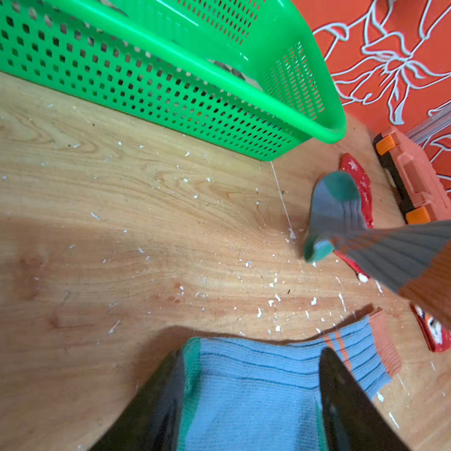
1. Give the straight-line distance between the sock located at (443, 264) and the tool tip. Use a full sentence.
Measured from the fingertips, the sock located at (443, 264) is 5.1in away.
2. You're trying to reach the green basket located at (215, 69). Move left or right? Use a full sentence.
Relative to my fingers, the green basket is on my left.
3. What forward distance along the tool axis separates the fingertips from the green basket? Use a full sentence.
The approach depth from the fingertips to the green basket is about 5.4in.
